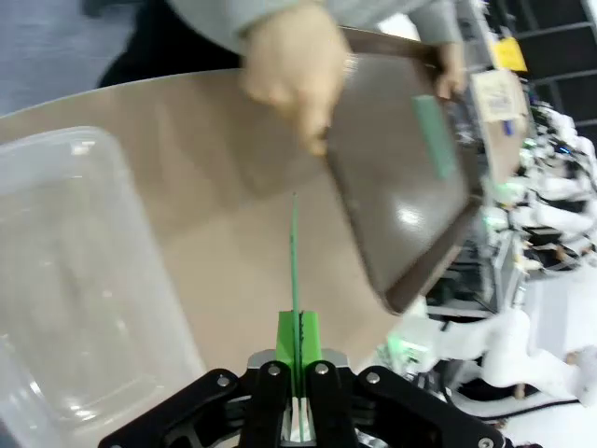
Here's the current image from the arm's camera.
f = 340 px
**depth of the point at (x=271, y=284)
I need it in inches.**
19.9 in.

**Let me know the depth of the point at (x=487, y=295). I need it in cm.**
197.0 cm.

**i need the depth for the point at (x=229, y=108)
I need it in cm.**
46.4 cm.

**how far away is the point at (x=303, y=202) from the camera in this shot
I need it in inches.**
21.9 in.

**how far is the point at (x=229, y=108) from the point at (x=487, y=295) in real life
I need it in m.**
2.119 m.

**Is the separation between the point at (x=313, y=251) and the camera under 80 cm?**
Yep.

